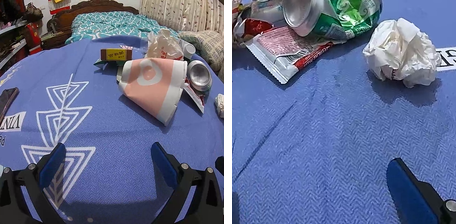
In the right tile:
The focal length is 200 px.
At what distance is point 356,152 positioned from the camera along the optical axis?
0.128 metres

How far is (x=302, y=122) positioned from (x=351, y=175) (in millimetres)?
53

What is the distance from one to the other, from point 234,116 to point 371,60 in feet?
0.384

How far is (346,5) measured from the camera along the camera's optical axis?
19.7 cm

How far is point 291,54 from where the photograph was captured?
0.585ft

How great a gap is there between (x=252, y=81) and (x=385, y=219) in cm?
15.9

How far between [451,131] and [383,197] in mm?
68

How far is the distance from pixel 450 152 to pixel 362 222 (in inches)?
2.85

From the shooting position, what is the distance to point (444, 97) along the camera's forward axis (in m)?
0.151

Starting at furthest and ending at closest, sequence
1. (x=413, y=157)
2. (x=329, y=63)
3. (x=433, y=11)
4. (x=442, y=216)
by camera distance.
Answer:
(x=433, y=11) > (x=329, y=63) > (x=413, y=157) > (x=442, y=216)

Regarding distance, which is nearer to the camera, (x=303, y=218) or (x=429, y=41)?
(x=303, y=218)

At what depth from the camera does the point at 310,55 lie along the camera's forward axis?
17.9 centimetres

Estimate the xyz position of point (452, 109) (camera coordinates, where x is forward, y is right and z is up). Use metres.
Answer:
(0.144, 0.086, 0.002)

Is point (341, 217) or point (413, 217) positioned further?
point (341, 217)

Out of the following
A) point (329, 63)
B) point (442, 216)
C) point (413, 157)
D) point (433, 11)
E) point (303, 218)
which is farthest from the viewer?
point (433, 11)

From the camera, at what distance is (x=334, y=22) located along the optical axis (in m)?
0.171

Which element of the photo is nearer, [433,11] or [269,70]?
[269,70]

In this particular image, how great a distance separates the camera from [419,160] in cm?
12.1

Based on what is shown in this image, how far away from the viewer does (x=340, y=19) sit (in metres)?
0.196

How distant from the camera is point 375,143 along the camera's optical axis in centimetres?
13.1

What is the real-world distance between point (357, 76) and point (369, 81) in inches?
0.48

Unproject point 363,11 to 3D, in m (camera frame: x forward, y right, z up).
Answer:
(0.195, 0.024, 0.104)

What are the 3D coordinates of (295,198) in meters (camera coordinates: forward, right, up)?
(0.110, -0.027, -0.051)
